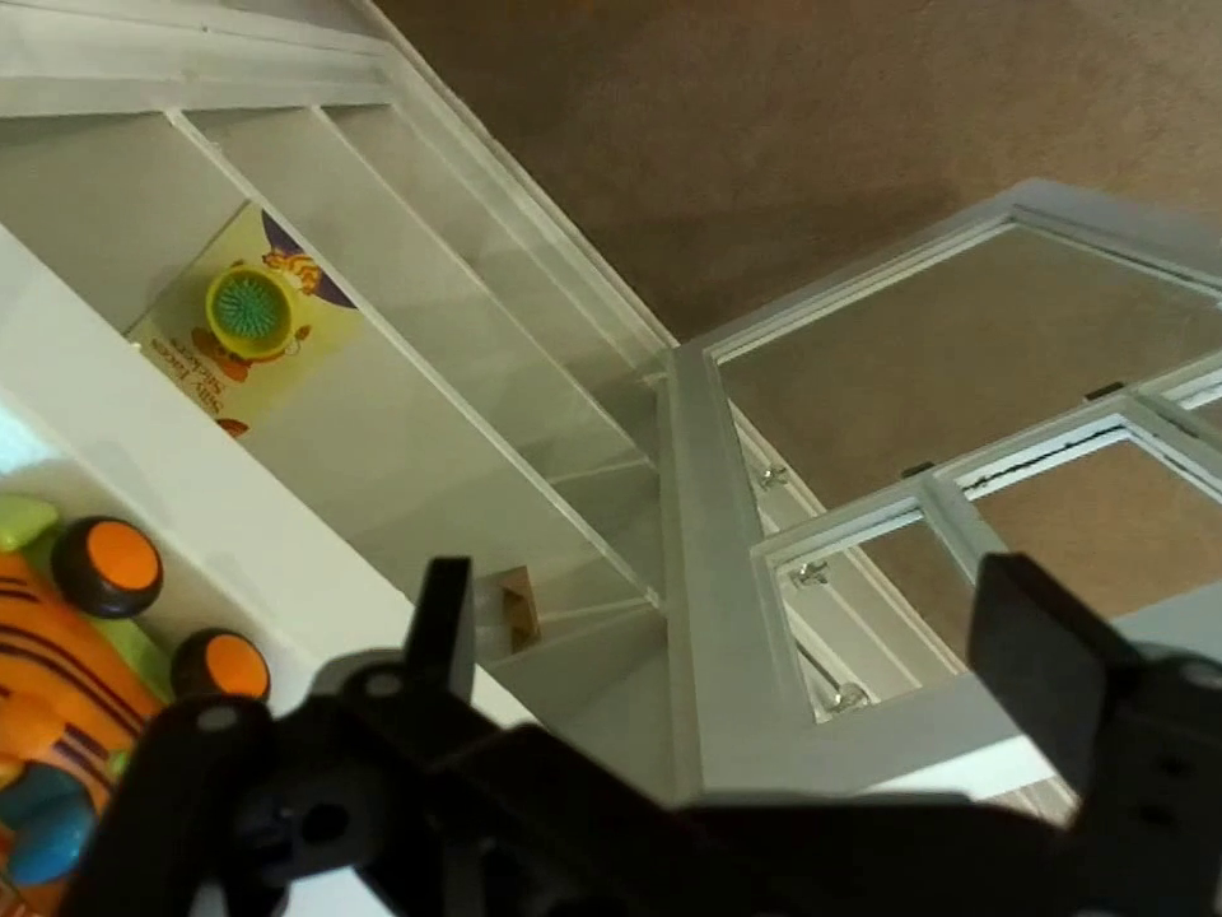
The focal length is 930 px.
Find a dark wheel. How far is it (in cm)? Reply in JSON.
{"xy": [103, 555], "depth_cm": 23.9}
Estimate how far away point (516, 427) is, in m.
0.864
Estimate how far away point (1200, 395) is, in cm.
55.6
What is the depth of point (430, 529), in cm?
63.6
